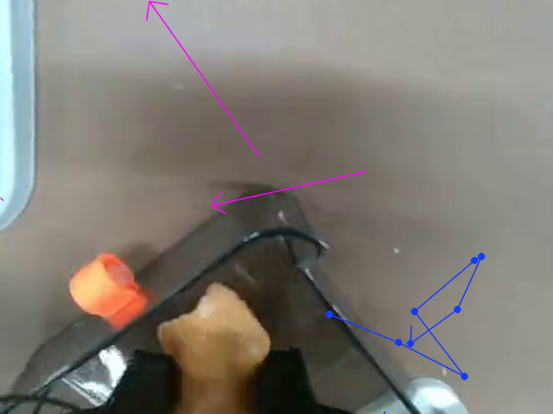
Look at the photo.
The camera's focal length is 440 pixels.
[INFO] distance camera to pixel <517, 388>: 20.2 cm.
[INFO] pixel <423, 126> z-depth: 15.2 cm.
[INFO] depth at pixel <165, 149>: 14.6 cm.
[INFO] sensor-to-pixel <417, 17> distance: 13.9 cm.
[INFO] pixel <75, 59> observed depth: 13.2 cm.
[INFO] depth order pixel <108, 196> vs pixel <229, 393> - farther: Pixel <108, 196>.
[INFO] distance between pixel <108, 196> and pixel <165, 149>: 2.7 cm.
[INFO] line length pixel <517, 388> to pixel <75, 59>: 22.7 cm.
